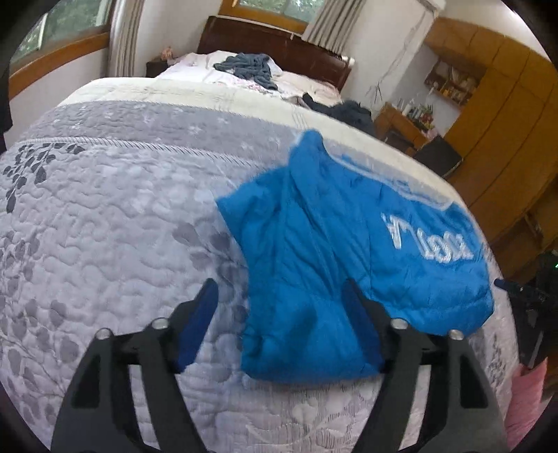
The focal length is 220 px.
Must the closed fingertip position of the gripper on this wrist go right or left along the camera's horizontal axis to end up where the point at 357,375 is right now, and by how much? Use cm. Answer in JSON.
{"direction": "right", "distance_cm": 6.1}

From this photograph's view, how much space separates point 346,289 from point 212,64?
223.7 cm

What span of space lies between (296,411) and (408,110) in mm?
3188

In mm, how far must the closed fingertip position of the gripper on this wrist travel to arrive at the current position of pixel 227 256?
88

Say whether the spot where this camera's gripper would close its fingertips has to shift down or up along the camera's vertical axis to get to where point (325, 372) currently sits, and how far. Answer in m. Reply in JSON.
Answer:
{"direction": "down", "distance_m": 0.064}

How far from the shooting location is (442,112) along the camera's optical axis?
203.5 centimetres

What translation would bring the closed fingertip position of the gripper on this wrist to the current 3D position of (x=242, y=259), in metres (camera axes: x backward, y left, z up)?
(-0.076, 0.038, 0.007)

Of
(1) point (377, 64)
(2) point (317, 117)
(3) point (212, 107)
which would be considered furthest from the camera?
(1) point (377, 64)

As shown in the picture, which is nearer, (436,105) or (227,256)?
(227,256)

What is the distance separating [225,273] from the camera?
0.190 m

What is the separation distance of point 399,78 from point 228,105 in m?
3.160

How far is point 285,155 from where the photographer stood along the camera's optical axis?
0.322 meters

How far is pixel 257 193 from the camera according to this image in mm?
183

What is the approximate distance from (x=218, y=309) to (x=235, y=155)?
0.203 meters

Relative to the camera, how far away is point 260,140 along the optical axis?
32.4 cm

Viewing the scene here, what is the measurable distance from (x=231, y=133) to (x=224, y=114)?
0.252 feet

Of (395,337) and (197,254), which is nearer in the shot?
(395,337)

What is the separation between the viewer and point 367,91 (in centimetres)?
234.5

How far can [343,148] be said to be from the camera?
0.423 m

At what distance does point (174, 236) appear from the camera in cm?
18.7

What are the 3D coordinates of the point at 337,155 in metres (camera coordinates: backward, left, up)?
(-0.383, -0.106, 0.142)

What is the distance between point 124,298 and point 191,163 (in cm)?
17.4

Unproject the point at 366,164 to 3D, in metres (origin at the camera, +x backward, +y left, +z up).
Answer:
(-0.414, -0.181, 0.139)

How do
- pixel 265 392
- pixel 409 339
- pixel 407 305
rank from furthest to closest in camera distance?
pixel 407 305, pixel 265 392, pixel 409 339

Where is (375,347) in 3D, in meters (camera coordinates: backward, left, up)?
(-0.070, -0.037, -0.046)

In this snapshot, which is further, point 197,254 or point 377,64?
point 377,64

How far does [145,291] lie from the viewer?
14.9cm
